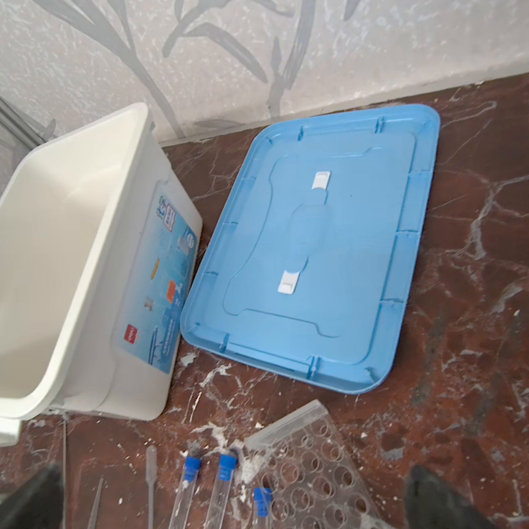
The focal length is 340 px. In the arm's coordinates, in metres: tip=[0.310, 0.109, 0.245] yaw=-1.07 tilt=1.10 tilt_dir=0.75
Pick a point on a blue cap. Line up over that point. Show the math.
Blue cap: pixel (226, 463)
Spot straight below the gripper: (354, 504)
Offset right in the image ≈ -0.111 m
Offset up in the image ≈ 0.035 m
Image right, in the arm's axes = (cos(yaw), sin(yaw)) = (cos(-1.07), sin(-1.07)) = (0.480, -0.877)
Image up, in the arm's axes = (-sin(yaw), cos(yaw)) = (0.877, 0.480)
Move = offset right × image right + offset up × image up = -0.111 × (0.480, -0.877) + 0.035 × (0.877, 0.480) = (-0.023, 0.114) m
Goal = tip + move = (0.310, 0.109) + (-0.023, 0.114) = (0.287, 0.223) m
Length of the move = √((-0.023)² + 0.114²) = 0.116 m
Already lined up (within 0.02 m)? 0.116 ≥ 0.02, so no
